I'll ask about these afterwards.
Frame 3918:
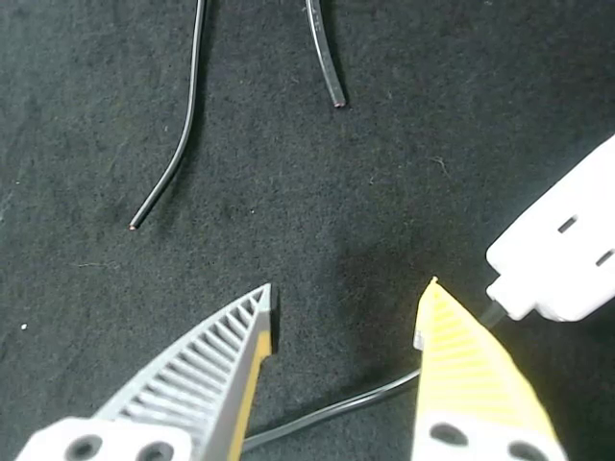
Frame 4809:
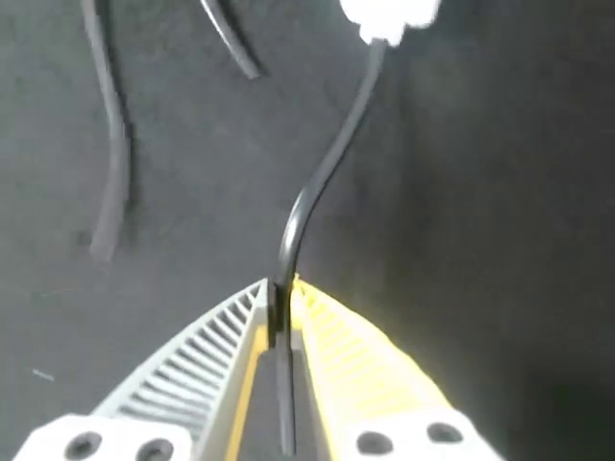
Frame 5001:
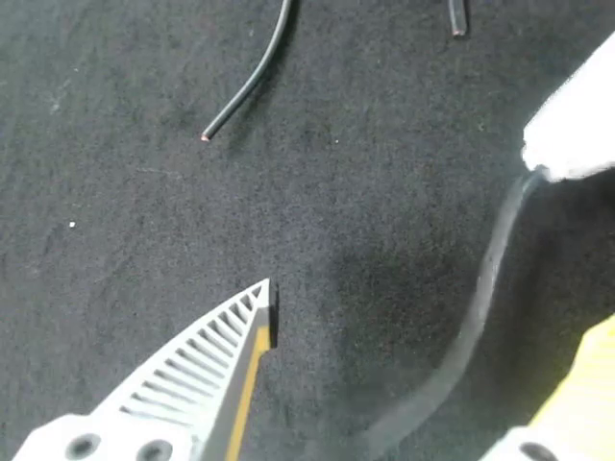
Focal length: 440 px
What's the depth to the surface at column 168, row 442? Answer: It's roughly 7.3 cm from the lens.
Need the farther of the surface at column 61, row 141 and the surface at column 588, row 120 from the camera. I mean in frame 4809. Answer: The surface at column 61, row 141 is further away.
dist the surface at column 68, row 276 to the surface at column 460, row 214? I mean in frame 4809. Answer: approx 15.8 cm
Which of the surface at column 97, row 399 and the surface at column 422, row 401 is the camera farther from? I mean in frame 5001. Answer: The surface at column 97, row 399 is deeper.
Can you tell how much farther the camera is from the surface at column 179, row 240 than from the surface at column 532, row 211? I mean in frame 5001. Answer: The gap is 3.1 cm.
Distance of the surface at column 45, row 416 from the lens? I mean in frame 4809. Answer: Around 19.2 cm.
